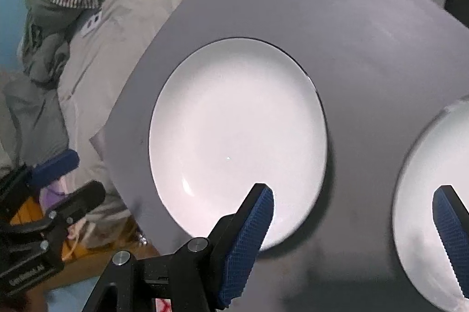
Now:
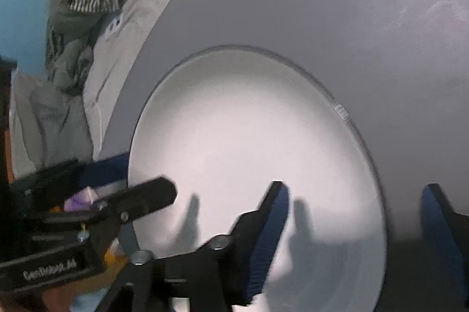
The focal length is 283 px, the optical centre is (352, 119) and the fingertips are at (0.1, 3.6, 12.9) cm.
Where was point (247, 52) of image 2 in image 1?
[245, 39]
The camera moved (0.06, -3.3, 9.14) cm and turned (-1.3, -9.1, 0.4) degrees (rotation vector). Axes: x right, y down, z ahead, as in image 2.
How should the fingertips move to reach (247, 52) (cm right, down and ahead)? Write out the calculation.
In image 1: (245, 39)
Lens distortion: too large to triangulate
Estimated depth ≈ 12.1 cm
Right of the camera ≈ -4.8 cm
Down from the camera ≈ -3.1 cm
Offset = (right, down, depth) - fingertips = (-4.8, -3.1, 12.1) - (0.1, 3.6, 12.9) = (-4.9, -6.7, -0.8) cm
Between the fingers? no
